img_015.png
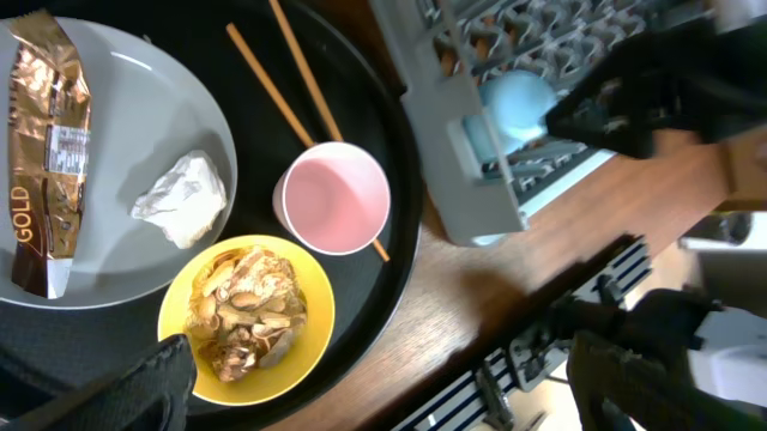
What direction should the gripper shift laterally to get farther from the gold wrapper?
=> right
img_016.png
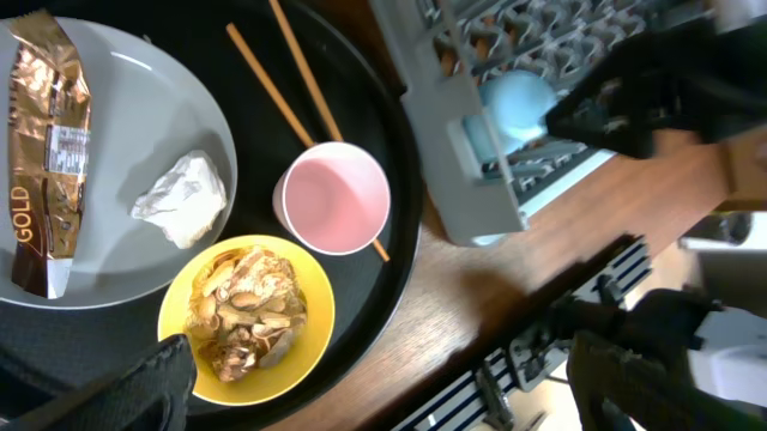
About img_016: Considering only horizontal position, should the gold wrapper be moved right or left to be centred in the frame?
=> right
